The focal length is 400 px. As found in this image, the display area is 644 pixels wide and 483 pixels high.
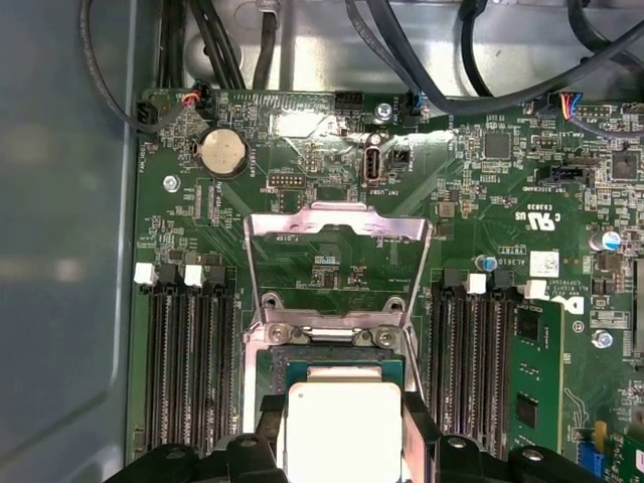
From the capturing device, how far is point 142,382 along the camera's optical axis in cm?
17.5

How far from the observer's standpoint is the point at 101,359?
6.30 inches

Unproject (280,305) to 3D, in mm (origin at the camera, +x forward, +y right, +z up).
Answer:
(177, -18, -26)

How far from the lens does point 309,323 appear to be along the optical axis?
0.173m

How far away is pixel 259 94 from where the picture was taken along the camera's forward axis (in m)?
0.181

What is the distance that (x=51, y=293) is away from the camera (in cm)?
13.0

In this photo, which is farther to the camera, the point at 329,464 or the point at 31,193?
the point at 329,464

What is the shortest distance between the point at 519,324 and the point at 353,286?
0.071m

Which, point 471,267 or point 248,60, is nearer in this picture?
point 471,267

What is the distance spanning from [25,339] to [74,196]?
5.0 cm

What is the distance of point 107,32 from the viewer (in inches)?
6.15

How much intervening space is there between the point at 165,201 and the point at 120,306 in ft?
0.163

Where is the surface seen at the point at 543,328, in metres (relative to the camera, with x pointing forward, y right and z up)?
(0.153, 0.086, -0.032)

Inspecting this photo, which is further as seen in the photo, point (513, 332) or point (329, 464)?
point (513, 332)

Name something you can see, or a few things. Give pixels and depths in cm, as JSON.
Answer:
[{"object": "green circuit board", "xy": [483, 201], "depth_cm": 17.9}, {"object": "cpu cover", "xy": [337, 224], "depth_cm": 17.9}]

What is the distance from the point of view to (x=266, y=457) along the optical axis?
0.096 m

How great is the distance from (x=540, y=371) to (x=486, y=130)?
4.13 inches

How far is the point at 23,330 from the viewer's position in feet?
0.386
